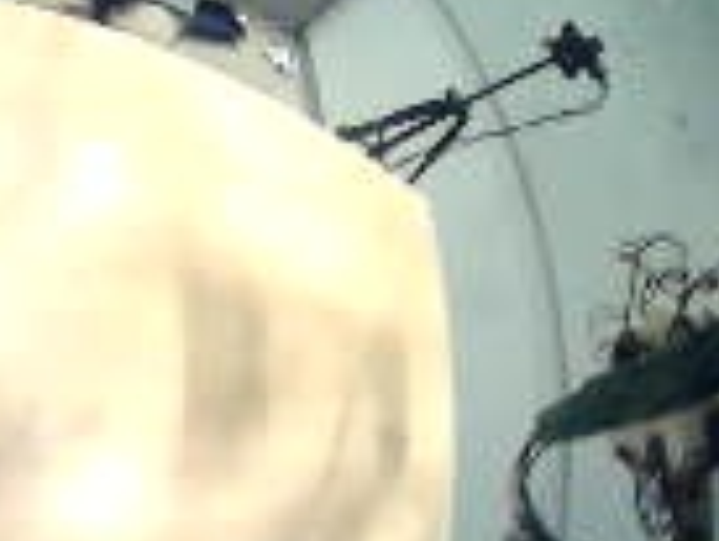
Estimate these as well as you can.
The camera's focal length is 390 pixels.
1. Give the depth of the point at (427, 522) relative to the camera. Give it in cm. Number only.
69.2
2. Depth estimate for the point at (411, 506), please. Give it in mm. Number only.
650
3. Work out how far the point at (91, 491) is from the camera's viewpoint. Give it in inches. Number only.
9.4
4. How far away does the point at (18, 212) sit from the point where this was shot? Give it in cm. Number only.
26.3
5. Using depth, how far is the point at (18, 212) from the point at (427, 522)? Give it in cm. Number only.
81.6
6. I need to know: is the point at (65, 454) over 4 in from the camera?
Yes.
